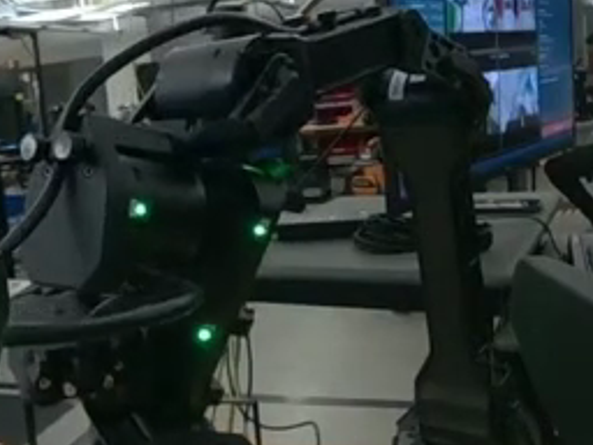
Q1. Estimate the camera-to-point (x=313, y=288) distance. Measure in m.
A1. Around 1.09 meters.

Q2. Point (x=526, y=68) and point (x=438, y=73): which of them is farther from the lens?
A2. Point (x=526, y=68).

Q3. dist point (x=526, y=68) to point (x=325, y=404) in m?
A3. Around 1.89 meters.

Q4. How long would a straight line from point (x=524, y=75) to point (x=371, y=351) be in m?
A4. Around 2.26 meters.

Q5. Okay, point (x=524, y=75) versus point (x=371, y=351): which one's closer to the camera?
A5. Point (x=524, y=75).

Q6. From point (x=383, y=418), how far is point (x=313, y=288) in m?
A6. Around 1.86 meters.

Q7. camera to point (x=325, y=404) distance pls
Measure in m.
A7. Around 2.92 meters.

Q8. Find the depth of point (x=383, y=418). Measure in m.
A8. Around 2.83 meters.

